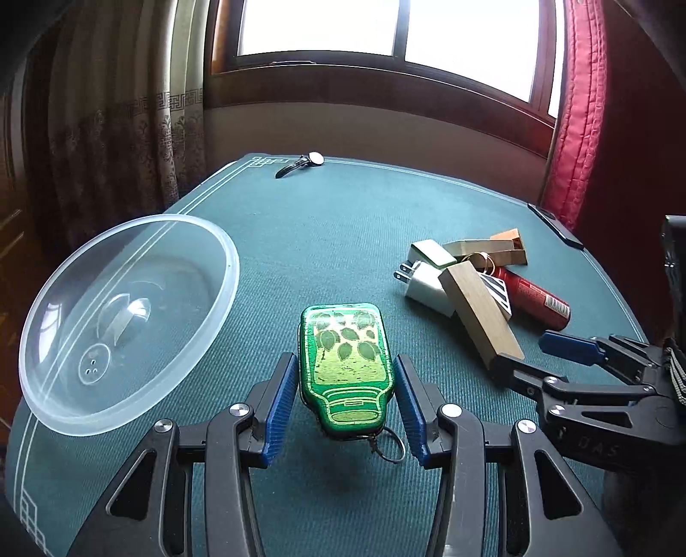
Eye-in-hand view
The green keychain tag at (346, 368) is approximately 38 millimeters in width.
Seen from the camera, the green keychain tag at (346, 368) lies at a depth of 105 millimeters.
